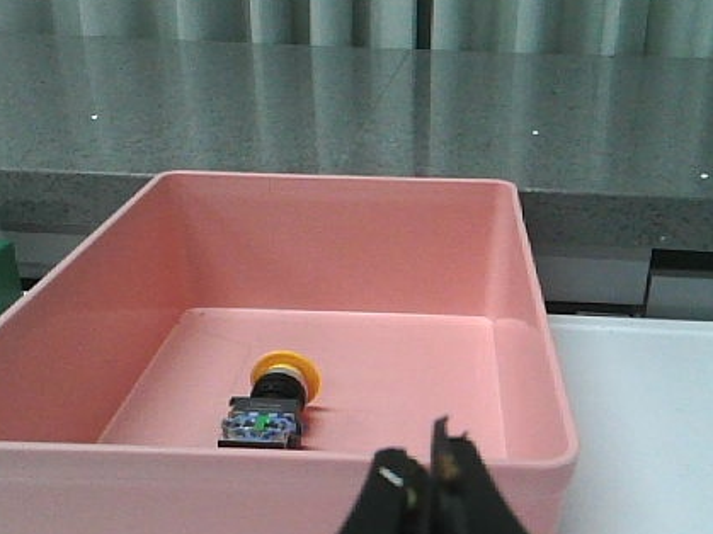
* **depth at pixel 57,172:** 601 millimetres
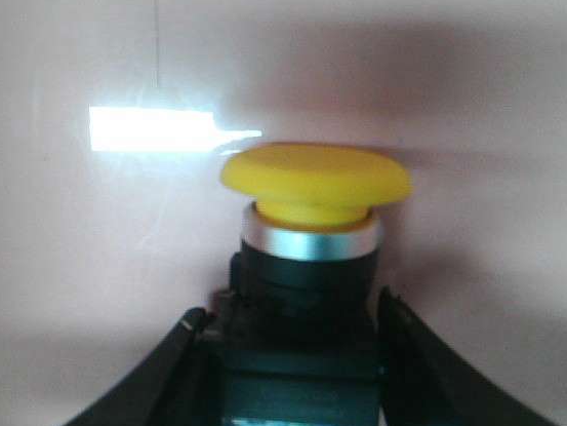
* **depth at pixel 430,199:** 125 millimetres
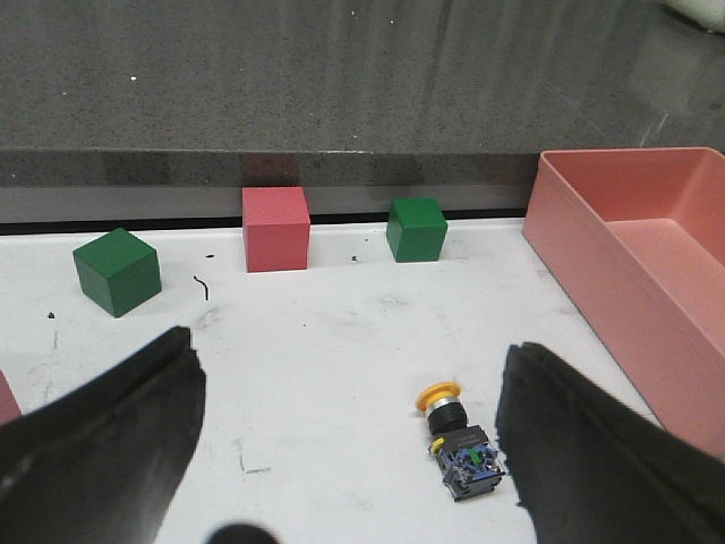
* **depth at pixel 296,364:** 469 millimetres
